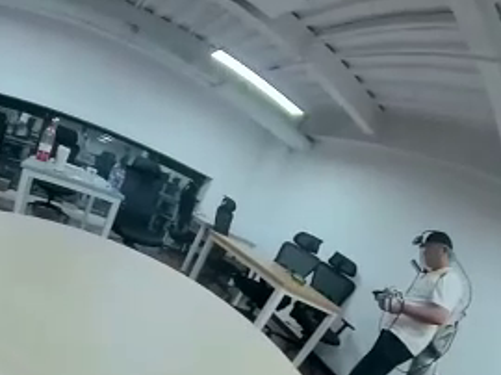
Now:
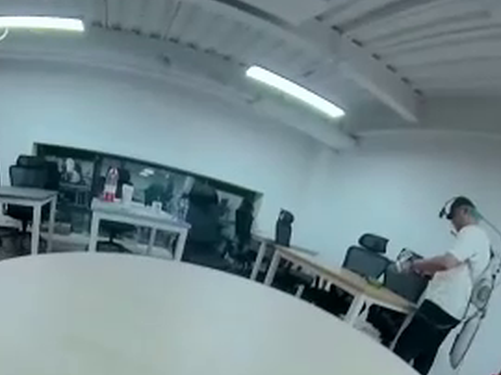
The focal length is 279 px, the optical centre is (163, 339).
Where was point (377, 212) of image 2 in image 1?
[318, 214]
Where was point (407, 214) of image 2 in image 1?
[351, 223]
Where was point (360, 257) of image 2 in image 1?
[293, 253]
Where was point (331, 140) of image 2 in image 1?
[287, 137]
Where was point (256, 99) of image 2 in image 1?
[219, 83]
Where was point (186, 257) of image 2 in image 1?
[117, 228]
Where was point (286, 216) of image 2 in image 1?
[229, 203]
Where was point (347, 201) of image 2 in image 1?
[292, 199]
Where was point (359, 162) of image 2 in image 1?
[311, 164]
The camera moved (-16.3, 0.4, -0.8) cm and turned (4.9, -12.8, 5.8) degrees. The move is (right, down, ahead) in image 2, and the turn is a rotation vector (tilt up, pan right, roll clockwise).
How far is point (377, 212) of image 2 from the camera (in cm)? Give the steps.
In image 1: (318, 214)
Lens distortion: too large to triangulate
Depth ≈ 286.7 cm
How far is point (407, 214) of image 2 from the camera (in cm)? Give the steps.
In image 1: (351, 223)
Lens distortion: too large to triangulate
Depth ≈ 246.3 cm
